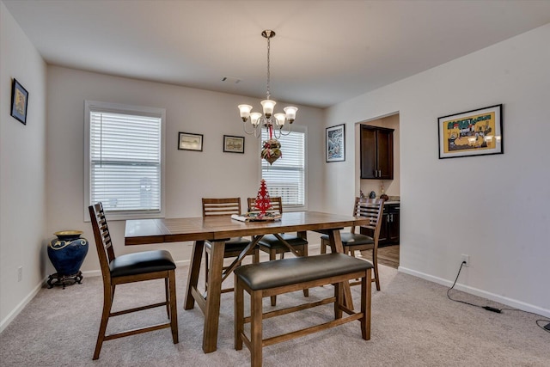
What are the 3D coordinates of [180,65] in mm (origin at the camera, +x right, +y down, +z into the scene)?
(-1108, -1387, 3303)

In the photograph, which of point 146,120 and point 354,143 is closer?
point 146,120

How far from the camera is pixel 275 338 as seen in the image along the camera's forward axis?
5.58 feet

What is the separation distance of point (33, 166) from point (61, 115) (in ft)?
2.63

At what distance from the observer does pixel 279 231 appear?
2.04 meters

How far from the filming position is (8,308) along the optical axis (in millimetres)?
2260

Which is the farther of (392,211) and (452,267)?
(392,211)

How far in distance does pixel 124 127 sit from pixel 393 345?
3.77 meters

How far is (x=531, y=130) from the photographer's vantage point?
253cm

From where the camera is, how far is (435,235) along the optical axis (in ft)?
10.8

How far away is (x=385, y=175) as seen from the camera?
544 cm

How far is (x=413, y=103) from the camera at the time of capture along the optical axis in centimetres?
355

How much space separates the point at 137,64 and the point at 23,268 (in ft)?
7.85

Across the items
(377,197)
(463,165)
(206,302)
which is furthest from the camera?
(377,197)

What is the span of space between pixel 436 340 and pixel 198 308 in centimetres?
196

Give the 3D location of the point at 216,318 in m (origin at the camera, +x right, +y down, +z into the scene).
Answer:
(-0.40, 0.92, 1.92)

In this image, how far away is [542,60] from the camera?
246cm

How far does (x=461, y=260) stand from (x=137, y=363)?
3.16 meters

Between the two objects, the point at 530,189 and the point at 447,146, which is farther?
the point at 447,146

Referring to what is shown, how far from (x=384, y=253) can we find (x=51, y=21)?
5.06 metres

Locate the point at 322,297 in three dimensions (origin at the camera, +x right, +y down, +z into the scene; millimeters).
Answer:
(475, 1139, 2795)

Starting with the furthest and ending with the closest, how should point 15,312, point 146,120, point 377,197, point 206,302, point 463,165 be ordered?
point 377,197 > point 146,120 > point 463,165 > point 15,312 > point 206,302

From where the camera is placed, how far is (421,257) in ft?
11.3
